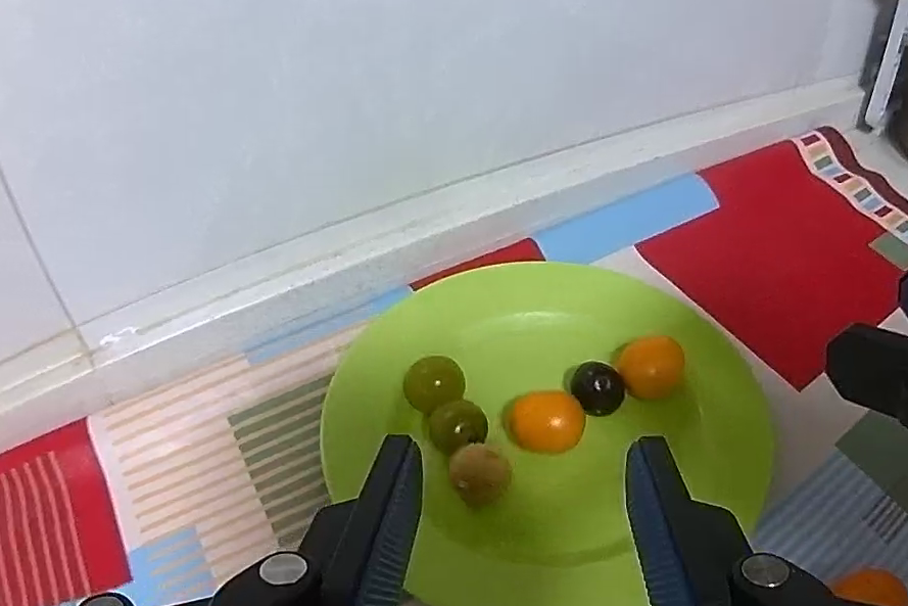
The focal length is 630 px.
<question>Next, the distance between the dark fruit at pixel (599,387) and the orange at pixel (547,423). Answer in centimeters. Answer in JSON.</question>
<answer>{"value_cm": 3.6}</answer>
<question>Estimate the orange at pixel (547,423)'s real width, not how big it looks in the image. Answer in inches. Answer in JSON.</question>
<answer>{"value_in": 1.5}</answer>
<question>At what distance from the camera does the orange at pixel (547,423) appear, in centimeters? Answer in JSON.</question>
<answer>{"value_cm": 28.2}</answer>
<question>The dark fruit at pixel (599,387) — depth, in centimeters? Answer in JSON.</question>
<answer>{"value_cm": 30.3}</answer>
